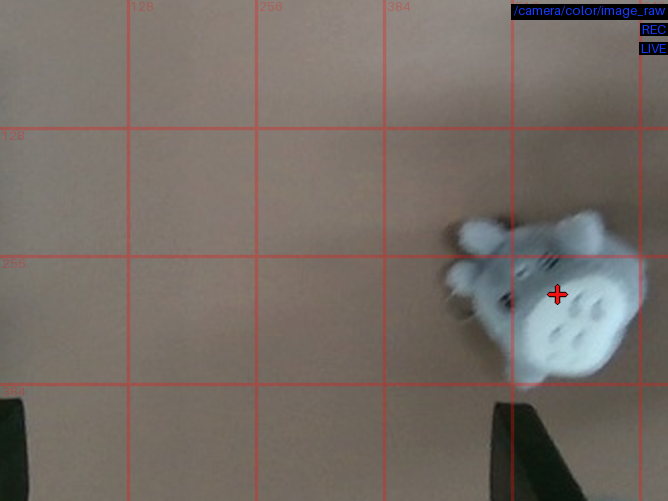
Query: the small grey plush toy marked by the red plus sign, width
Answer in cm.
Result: Just about 9.7 centimetres.
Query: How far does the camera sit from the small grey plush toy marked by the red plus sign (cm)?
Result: Around 42.6 centimetres.
